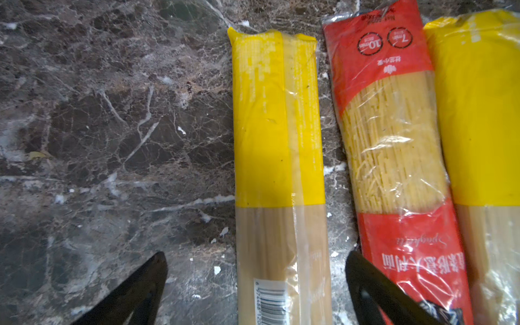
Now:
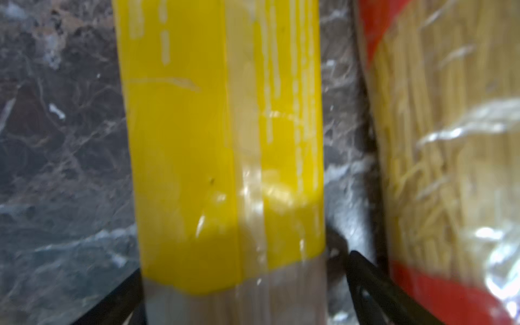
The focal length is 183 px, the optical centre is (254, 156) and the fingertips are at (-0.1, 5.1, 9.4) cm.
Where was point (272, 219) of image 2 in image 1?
[304, 181]
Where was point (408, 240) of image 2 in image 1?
[363, 199]
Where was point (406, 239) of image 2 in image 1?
[362, 199]
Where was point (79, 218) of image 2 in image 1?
[185, 191]
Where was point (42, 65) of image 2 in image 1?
[177, 106]
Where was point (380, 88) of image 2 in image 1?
[345, 129]
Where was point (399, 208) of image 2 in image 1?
[358, 184]
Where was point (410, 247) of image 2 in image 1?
[365, 203]
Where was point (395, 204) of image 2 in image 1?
[356, 182]
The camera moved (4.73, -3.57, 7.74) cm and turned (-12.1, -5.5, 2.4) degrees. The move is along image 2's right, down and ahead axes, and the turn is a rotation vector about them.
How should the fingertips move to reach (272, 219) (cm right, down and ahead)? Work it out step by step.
Same point in image 1: (304, 181)
Lens distortion: small
Corrected for the turn = (304, 181) rotated by (12.1, 5.5, -2.4) degrees = (323, 140)
Parallax in y = 140 - 219 = -79 px
Pixels from centre = 140 - 156 = -16 px
Depth = (focal length · move down - pixels from centre · move ahead) / parallax = (183 · (-3.57) - (-16) · 7.74) / (-79) = (-653.31 - (-123.84)) / (-79) = -529.47 / (-79) = 6.7 cm
Right of the camera = (x - centre x) · depth / focal length = (272 - 254) · 6.7 / 183 = 0.7 cm
Down from the camera = (y - centre y) · depth / focal length = (219 - 156) · 6.7 / 183 = 2.3 cm
Offset = (right, down, depth) - fingertips = (0.7, 2.3, 6.7) - (-0.1, 5.1, 9.4) = (0.8, -2.8, -2.7) cm
If I closed now, would that point be between the fingertips? no
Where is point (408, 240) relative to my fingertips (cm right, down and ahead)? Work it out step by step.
Same point in image 1: (363, 199)
Lens distortion: small
Corrected for the turn = (363, 199) rotated by (12.1, 5.5, -2.4) degrees = (386, 156)
Parallax in y = 156 - 240 = -84 px
Pixels from centre = 156 - 156 = 0 px
Depth = (focal length · move down - pixels from centre · move ahead) / parallax = (183 · (-3.57) - 0 · 7.74) / (-84) = (-653.31 - 0) / (-84) = -653.31 / (-84) = 7.8 cm
Right of the camera ≈ 6.6 cm
Down from the camera ≈ 3.3 cm
Offset = (right, down, depth) - fingertips = (6.6, 3.3, 7.8) - (-0.1, 5.1, 9.4) = (6.7, -1.8, -1.6) cm
If I closed now, would that point be between the fingertips? no
